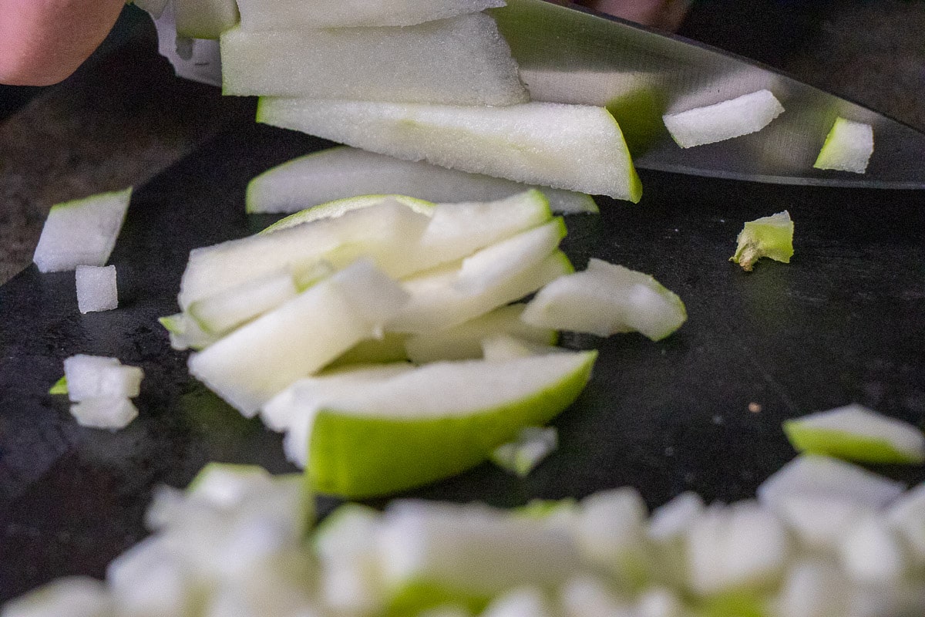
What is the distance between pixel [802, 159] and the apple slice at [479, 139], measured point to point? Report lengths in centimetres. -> Around 5.3 centimetres.
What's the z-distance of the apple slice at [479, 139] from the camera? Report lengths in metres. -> Around 0.246 metres.
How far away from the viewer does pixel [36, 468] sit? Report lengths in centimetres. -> Around 19.9 centimetres.
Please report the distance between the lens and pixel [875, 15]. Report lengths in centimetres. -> Around 29.3 centimetres.
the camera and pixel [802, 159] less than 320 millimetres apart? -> Yes.
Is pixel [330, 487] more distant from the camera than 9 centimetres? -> Yes.
